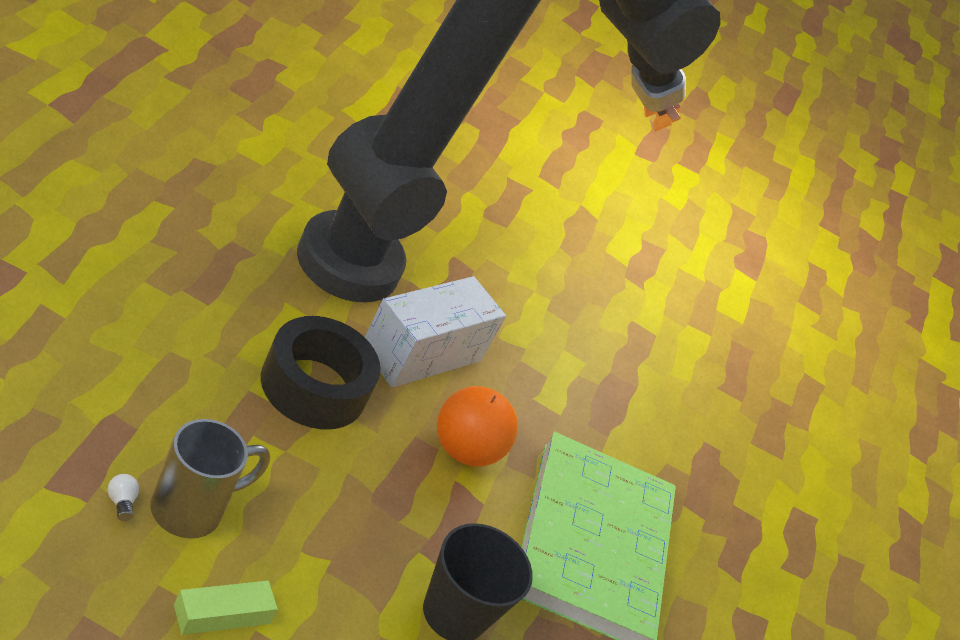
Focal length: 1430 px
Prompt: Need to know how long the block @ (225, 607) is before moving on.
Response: ~0.09 meters

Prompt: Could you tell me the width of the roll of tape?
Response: ~0.11 meters

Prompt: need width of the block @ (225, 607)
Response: ~0.04 meters

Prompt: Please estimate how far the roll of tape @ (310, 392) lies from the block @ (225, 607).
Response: ~0.26 meters

